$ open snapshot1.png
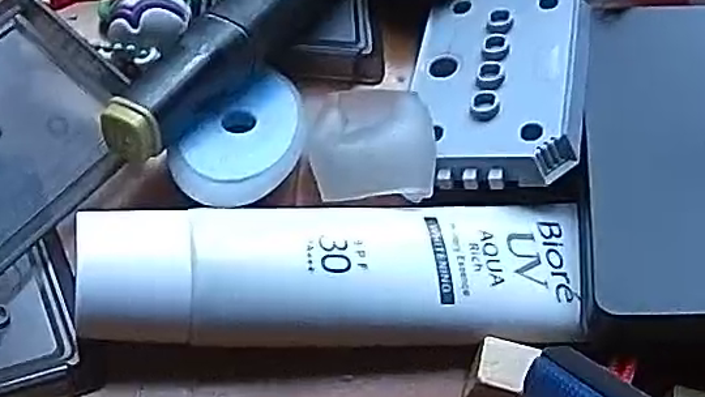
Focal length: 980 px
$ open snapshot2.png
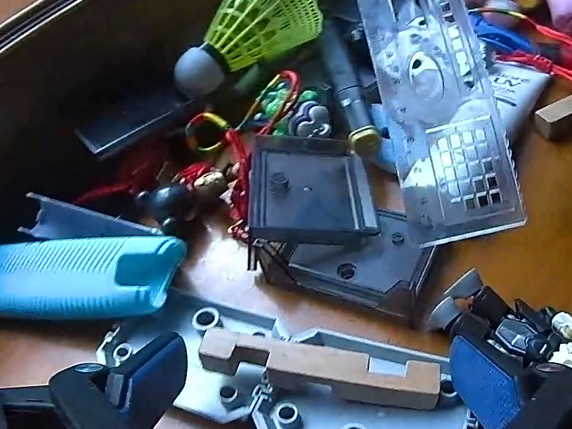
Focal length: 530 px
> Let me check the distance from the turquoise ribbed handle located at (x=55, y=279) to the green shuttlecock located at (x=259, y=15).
Estimated: 17.2 centimeters.
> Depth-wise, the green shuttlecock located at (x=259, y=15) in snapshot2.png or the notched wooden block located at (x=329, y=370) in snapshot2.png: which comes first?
Should be the notched wooden block.
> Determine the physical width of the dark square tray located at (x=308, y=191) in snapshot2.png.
5.0 centimeters, roughly.
